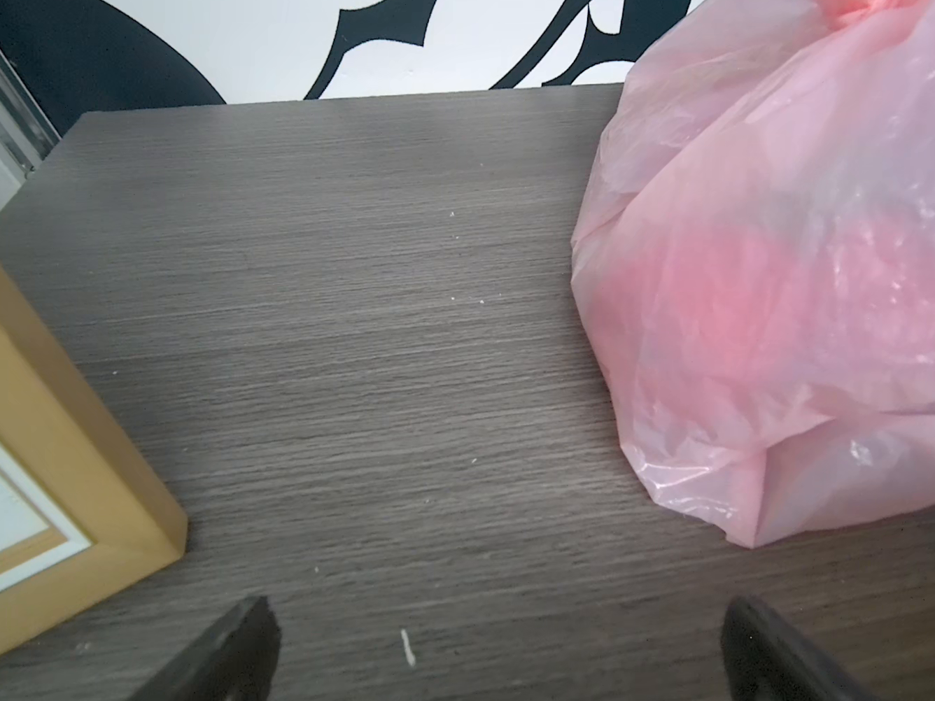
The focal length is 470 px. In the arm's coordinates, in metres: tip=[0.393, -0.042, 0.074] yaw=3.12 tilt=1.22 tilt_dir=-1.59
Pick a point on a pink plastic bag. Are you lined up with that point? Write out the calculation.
Pink plastic bag: pixel (863, 234)
Where the gripper would land if lowered straight down: (487, 689)
Gap right in the picture ≈ 0.086 m
Gap up in the picture ≈ 0.065 m
Picture right, in the arm's axes = (cos(yaw), sin(yaw)) = (cos(3.12), sin(3.12)) = (-1.000, 0.022)
Picture up, in the arm's axes = (-sin(yaw), cos(yaw)) = (-0.022, -1.000)
Move = gap right * picture right + gap up * picture up = 0.086 * (-1.000, 0.022) + 0.065 * (-0.022, -1.000) = (-0.087, -0.063) m
Goal = tip + move = (0.393, -0.042) + (-0.087, -0.063) = (0.306, -0.105) m
Length of the move = sqrt((-0.087)^2 + (-0.063)^2) = 0.107 m
Lined up (within 0.02 m)? 0.107 >= 0.02, so no
